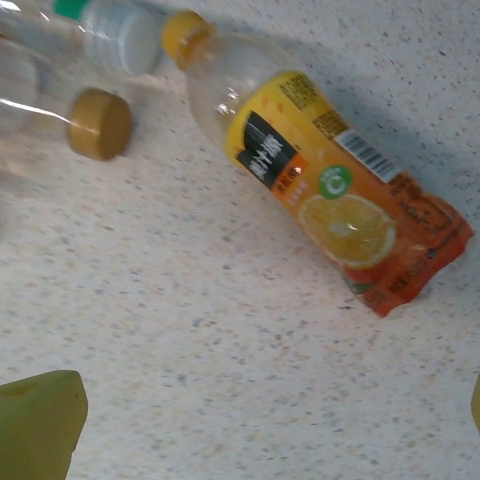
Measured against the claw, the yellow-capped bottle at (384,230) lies right.
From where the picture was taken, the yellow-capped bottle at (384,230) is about 17.2 cm away.
